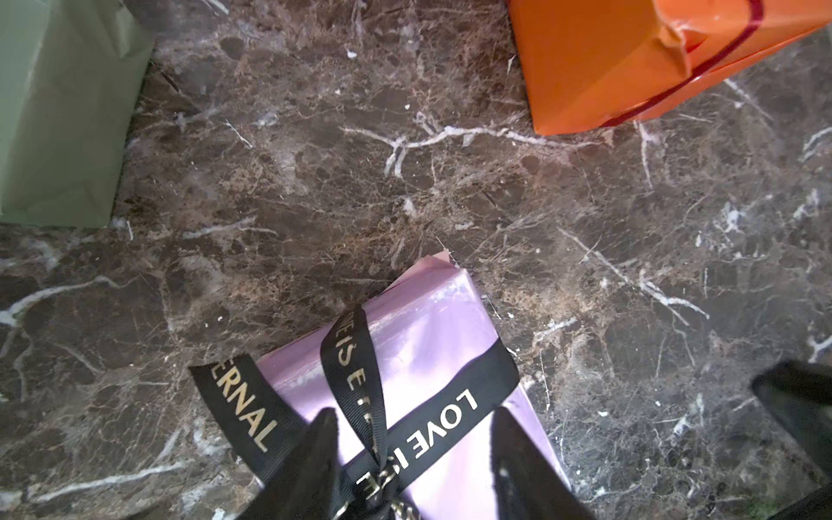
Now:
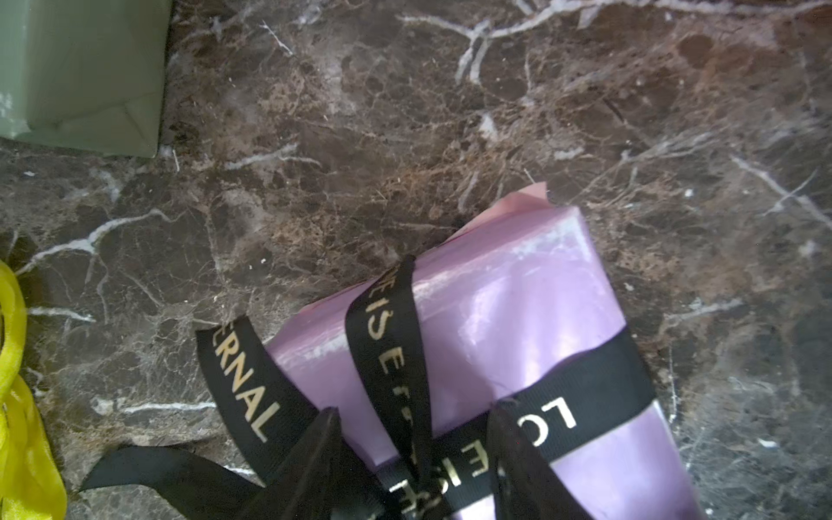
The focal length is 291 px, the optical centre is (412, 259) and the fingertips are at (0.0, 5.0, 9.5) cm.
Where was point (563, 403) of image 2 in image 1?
[468, 393]
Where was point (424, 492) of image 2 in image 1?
[384, 471]
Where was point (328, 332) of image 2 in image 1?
[307, 365]
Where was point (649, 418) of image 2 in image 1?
[518, 395]
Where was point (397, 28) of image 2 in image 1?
[339, 135]
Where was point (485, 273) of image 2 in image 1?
[415, 313]
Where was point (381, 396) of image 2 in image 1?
[349, 407]
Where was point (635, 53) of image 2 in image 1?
[498, 164]
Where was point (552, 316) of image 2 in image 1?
[456, 338]
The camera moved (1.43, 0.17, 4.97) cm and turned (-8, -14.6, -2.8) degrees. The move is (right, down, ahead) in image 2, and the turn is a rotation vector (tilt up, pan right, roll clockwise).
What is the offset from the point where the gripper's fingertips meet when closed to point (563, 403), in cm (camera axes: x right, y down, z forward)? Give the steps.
Match in image 1: (468, 393)
Lens distortion: small
With the camera's turn undone = (468, 393) rotated by (8, 14.6, 2.8) degrees = (539, 359)
Disparity in y = 359 - 403 = -44 px
Pixels from centre = 359 - 259 = 100 px
Depth = (focal length × move down - pixels from centre × move ahead) / disparity = (291 × 0.17 - 100 × 4.97) / (-44) = (49.47 - 497) / (-44) = -447.53 / (-44) = 10.2 cm
Right of the camera ≈ 5.3 cm
Down from the camera ≈ 4.7 cm
From the fingertips = (right, down, depth) - fingertips = (5.3, 4.7, 10.2) - (0.0, 5.0, 9.5) = (5.3, -0.3, 0.7) cm
Is that point where the fingertips would close? no
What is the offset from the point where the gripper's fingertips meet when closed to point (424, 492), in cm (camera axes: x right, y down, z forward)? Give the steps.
Match in image 1: (384, 471)
Lens distortion: small
With the camera's turn undone = (384, 471) rotated by (8, 14.6, 2.8) degrees = (449, 415)
Disparity in y = 415 - 492 = -77 px
Pixels from centre = 415 - 259 = 156 px
Depth = (focal length × move down - pixels from centre × move ahead) / disparity = (291 × 0.17 - 156 × 4.97) / (-77) = (49.47 - 775.32) / (-77) = -725.85 / (-77) = 9.4 cm
Right of the camera ≈ 0.4 cm
Down from the camera ≈ 7.1 cm
From the fingertips = (right, down, depth) - fingertips = (0.4, 7.1, 9.4) - (0.0, 5.0, 9.5) = (0.4, 2.1, -0.1) cm
Is that point where the fingertips would close? maybe
